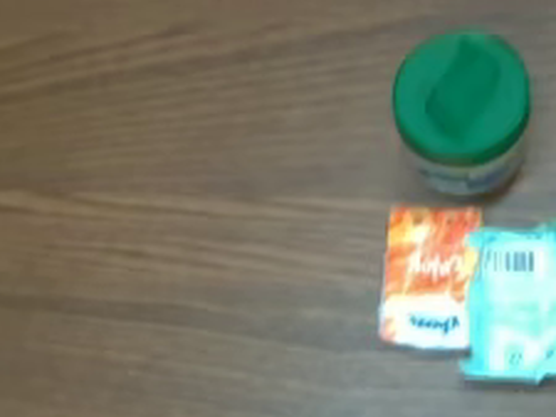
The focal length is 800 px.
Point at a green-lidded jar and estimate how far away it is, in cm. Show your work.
Location: (463, 82)
Edges: (462, 33), (462, 196)
Size in the image = 196 - 33 = 163 px
True size ≈ 8.7 cm
Depth = focal length · true size / size in the image = 800 · 8.7 / 163 = 42.7 cm
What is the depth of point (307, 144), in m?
0.500
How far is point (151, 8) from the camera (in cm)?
56.1
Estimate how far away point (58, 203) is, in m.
0.553
